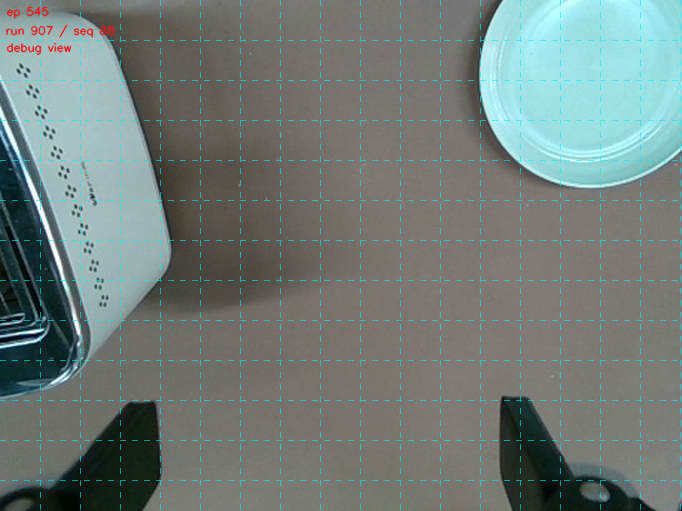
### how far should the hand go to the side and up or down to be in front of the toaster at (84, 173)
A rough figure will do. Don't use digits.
left seven inches; up two inches

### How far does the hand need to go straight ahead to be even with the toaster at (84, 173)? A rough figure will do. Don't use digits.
nine inches

